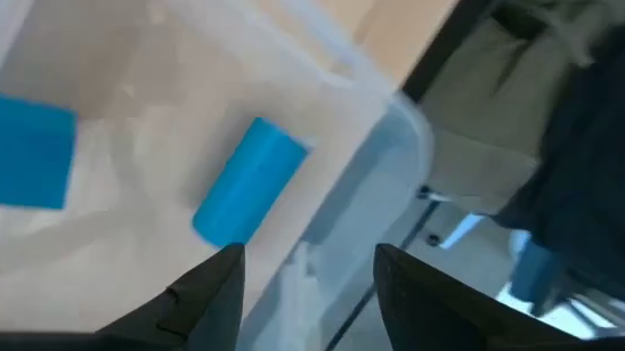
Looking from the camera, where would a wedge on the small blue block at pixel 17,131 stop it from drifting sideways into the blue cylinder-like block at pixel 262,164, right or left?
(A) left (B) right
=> B
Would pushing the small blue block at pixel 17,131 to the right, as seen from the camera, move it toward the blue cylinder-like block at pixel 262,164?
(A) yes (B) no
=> A
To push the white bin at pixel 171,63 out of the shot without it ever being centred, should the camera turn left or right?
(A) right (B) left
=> A
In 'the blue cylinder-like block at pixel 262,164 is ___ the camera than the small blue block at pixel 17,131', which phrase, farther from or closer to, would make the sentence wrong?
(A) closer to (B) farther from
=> A
